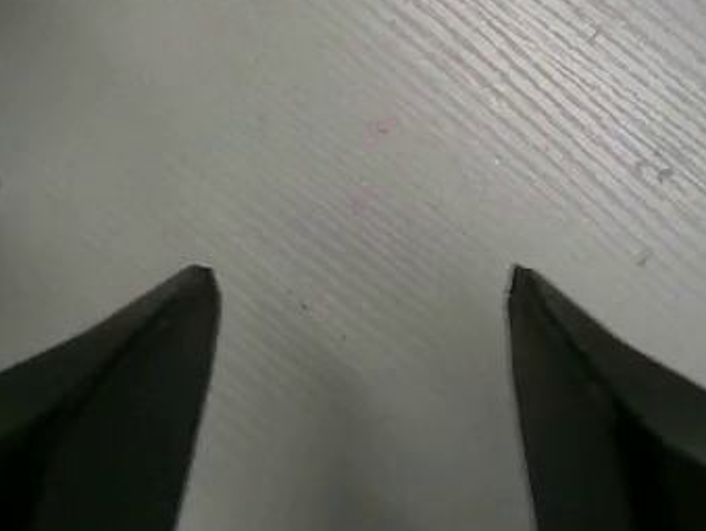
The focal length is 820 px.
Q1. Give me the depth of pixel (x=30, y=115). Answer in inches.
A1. Roughly 9.4 inches from the viewpoint.

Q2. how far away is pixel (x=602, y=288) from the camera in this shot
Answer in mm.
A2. It's about 210 millimetres away.

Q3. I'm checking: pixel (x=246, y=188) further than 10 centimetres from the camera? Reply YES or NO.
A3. YES.

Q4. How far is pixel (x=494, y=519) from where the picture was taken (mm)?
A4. Maybe 219 millimetres.

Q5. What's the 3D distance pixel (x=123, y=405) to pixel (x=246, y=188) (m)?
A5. Roughly 0.132 metres.

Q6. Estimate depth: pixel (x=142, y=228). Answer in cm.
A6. It's 23.5 centimetres away.

